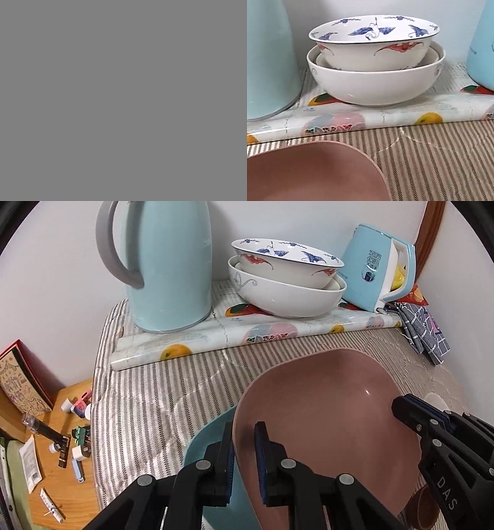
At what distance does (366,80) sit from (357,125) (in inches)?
2.44

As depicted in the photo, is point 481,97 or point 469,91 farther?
point 469,91

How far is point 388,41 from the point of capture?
9.24 inches

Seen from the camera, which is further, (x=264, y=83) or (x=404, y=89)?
(x=264, y=83)

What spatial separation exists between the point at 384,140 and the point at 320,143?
0.439 ft

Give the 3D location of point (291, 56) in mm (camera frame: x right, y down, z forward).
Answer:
(-118, -71, 318)

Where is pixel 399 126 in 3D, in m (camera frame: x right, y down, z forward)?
(0.038, 0.035, 0.293)

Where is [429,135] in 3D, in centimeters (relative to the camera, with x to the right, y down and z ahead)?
(7.7, 4.4, 28.0)

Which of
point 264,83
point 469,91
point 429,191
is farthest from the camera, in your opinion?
point 469,91

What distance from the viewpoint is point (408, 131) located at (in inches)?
11.25

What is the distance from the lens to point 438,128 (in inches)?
11.36

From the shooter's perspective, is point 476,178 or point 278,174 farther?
point 476,178

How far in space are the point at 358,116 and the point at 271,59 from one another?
0.476 ft

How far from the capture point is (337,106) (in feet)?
1.016

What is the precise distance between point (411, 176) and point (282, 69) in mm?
229

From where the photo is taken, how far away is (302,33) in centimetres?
38.7

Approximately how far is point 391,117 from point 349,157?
136 millimetres

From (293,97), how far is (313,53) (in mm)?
75

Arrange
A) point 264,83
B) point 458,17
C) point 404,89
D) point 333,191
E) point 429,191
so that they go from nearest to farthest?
point 333,191, point 429,191, point 404,89, point 264,83, point 458,17

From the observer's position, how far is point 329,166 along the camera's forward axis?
0.156m

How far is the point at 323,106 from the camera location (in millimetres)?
313

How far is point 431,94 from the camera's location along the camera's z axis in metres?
0.336

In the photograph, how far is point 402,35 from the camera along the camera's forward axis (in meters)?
0.370
